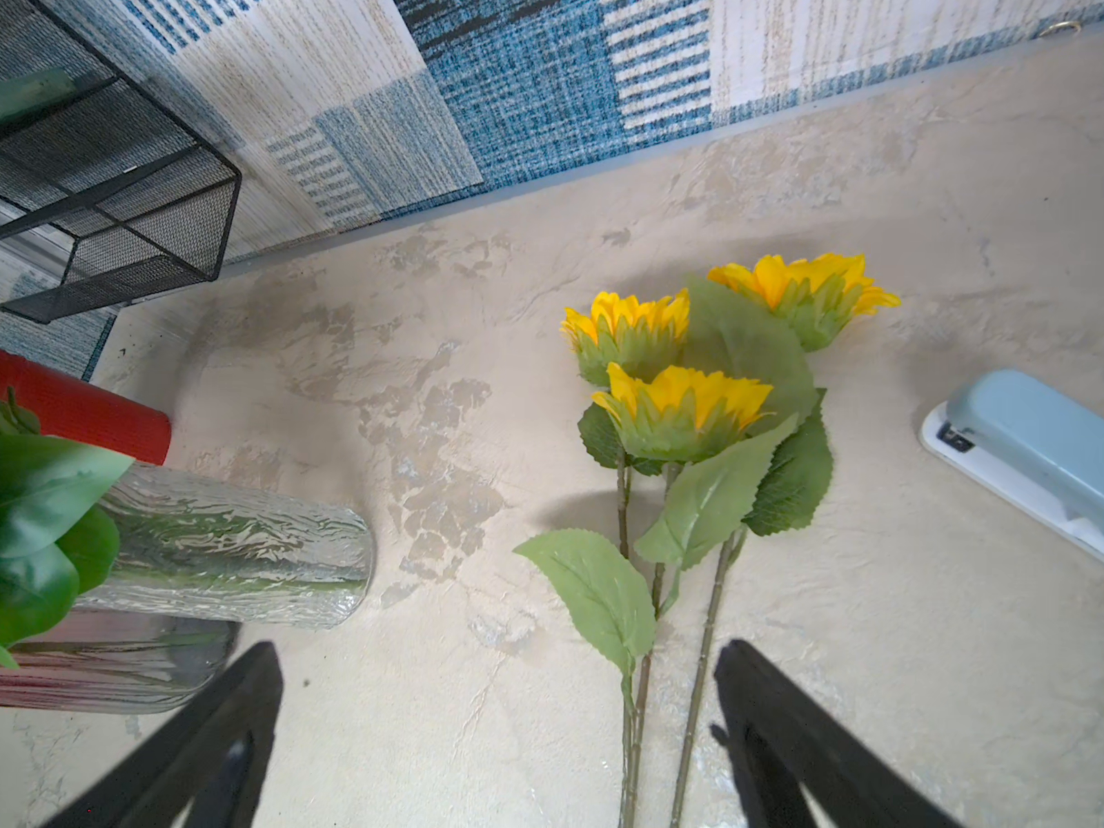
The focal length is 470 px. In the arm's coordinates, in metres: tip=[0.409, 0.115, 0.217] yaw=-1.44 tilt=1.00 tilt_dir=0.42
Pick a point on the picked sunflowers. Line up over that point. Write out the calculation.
Picked sunflowers: pixel (682, 408)
Going straight down, the gripper lands at: (637, 671)
Offset right in the picture ≈ 0.043 m
Offset up in the picture ≈ 0.105 m
Picture right, in the arm's axes = (cos(yaw), sin(yaw)) = (cos(-1.44), sin(-1.44)) = (0.130, -0.991)
Picture up, in the arm's axes = (-sin(yaw), cos(yaw)) = (0.991, 0.130)
Move = offset right × picture right + offset up × picture up = 0.043 × (0.130, -0.991) + 0.105 × (0.991, 0.130) = (0.110, -0.029) m
Goal = tip + move = (0.409, 0.115) + (0.110, -0.029) = (0.519, 0.086) m
Distance to move = √(0.110² + (-0.029)²) = 0.114 m
Lined up already (within 0.02 m)? 0.114 ≥ 0.02, so no
